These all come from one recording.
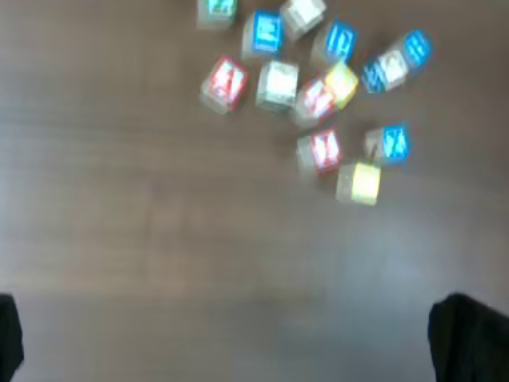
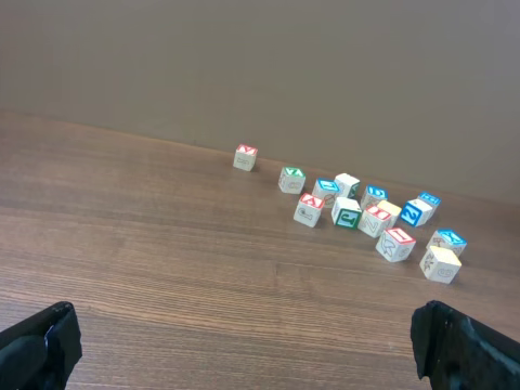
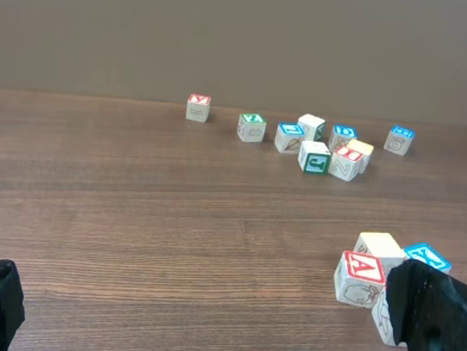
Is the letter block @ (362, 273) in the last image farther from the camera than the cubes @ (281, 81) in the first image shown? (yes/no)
No
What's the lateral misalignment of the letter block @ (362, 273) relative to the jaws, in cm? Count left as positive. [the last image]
-11.7
